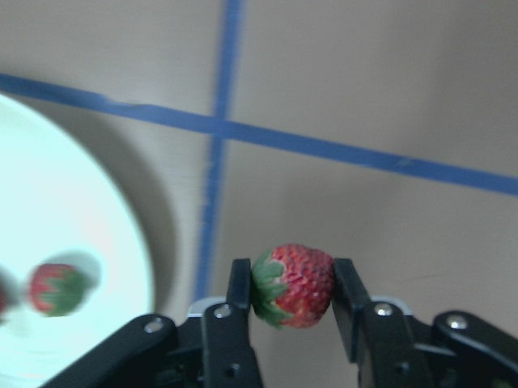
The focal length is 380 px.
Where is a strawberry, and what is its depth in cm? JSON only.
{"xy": [294, 275], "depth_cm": 13.5}
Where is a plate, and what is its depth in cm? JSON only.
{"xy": [65, 213], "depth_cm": 20.8}
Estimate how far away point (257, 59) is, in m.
0.189
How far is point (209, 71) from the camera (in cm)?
19.2
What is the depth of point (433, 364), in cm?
9.9
